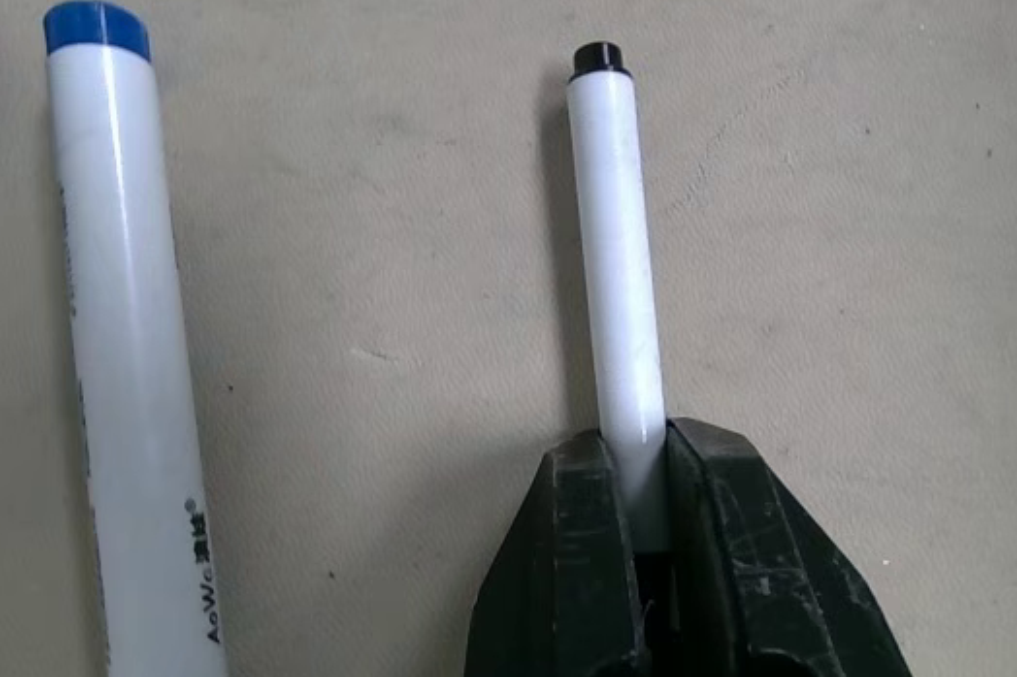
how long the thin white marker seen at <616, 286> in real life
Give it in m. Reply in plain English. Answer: 0.068 metres.
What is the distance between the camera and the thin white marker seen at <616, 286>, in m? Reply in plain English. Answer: I'd say 0.098 metres.
